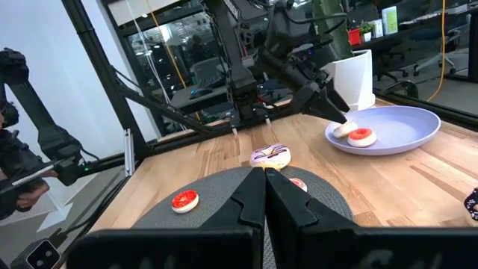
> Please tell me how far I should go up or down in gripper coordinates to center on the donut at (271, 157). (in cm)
Go 14.9 cm down.
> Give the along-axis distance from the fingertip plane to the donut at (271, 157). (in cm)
Around 33.0 cm forward.
